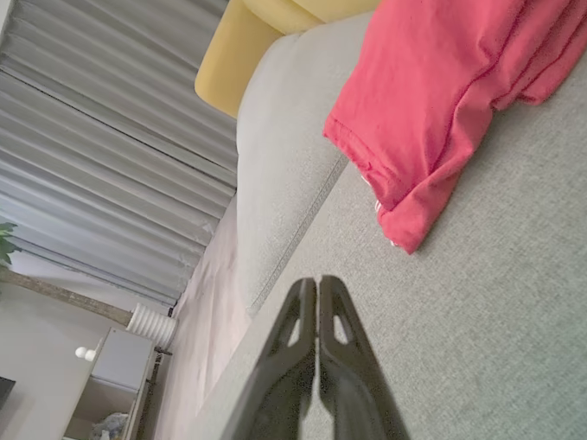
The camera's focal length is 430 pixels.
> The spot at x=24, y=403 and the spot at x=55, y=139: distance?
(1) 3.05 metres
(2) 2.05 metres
2
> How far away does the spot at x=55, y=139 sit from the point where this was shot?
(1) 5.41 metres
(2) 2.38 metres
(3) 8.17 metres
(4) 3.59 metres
4
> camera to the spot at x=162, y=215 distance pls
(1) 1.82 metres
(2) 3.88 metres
2
